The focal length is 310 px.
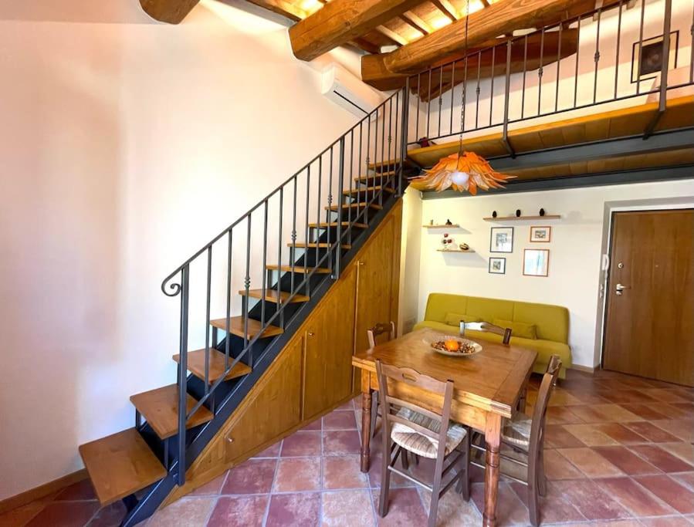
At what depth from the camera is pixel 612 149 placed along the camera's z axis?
2.53 metres

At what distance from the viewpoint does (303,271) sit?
2393 mm

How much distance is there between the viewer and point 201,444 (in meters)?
1.88

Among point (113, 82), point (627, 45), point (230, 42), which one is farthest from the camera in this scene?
point (627, 45)

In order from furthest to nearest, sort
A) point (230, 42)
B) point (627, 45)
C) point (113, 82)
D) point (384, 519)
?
point (627, 45) → point (230, 42) → point (113, 82) → point (384, 519)

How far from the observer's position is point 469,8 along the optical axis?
10.5 feet

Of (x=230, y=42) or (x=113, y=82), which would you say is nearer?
(x=113, y=82)

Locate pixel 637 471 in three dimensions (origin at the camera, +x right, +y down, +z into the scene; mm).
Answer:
(1981, 1423, 2117)

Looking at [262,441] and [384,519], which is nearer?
[384,519]

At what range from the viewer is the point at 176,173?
2.34 meters

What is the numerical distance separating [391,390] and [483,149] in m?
2.44

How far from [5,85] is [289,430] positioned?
2.75 meters

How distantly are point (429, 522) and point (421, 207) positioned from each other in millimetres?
4511

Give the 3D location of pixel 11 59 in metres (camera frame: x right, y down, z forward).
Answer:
(-1.82, -1.11, 1.68)

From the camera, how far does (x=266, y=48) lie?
289 centimetres

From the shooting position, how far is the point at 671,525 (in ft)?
5.55

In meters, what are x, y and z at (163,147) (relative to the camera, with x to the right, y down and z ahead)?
(-1.34, -0.85, 2.27)

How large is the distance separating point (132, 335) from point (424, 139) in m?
3.64

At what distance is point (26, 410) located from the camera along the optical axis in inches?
70.0

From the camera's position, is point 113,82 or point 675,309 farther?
point 675,309

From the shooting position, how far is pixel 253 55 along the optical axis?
2.79m

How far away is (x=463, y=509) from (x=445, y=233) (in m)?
3.94

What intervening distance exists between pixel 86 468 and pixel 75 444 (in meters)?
0.18
